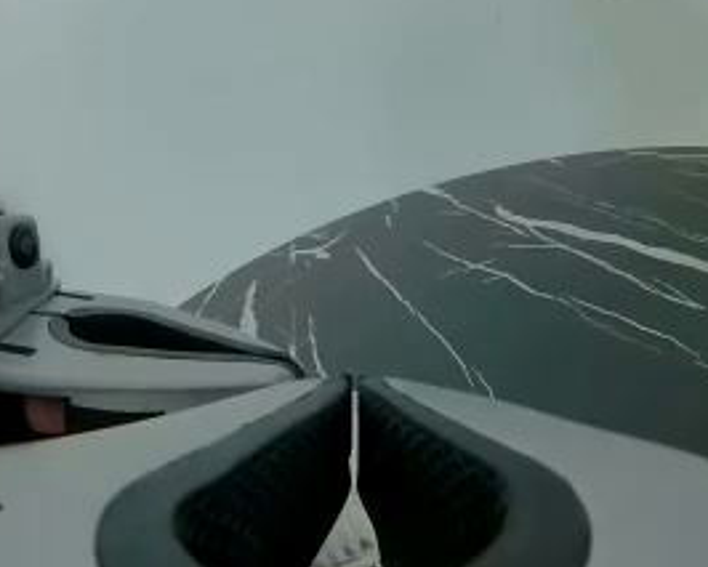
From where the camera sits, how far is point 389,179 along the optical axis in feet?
2.128

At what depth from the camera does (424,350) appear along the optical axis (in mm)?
290

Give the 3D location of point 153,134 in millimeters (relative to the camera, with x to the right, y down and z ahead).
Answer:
(-447, -311, 784)

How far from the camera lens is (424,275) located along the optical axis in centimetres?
38.5

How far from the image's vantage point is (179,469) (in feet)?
0.210

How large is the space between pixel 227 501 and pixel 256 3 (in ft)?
2.340

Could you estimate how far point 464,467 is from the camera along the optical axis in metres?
0.073

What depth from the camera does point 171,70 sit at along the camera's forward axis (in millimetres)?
682

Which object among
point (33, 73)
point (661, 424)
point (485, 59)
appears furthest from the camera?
point (33, 73)

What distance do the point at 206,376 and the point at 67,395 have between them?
45mm

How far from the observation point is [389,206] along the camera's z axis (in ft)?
2.014

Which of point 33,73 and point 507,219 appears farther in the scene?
point 33,73

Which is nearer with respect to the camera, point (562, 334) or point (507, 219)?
point (562, 334)

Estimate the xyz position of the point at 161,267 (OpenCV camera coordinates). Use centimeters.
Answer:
(-49.1, -2.7, 97.6)

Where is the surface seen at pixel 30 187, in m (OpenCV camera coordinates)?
(-1.103, -0.273, 1.124)

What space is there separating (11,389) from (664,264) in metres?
0.368

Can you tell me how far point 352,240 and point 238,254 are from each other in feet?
1.340

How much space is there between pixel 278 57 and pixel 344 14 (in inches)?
5.55

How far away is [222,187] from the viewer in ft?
2.575

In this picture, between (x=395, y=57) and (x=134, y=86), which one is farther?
(x=134, y=86)

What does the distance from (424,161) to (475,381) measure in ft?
1.468

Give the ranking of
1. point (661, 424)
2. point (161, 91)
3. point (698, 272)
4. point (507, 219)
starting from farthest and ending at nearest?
1. point (161, 91)
2. point (507, 219)
3. point (698, 272)
4. point (661, 424)

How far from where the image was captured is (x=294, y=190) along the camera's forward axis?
72.7 cm
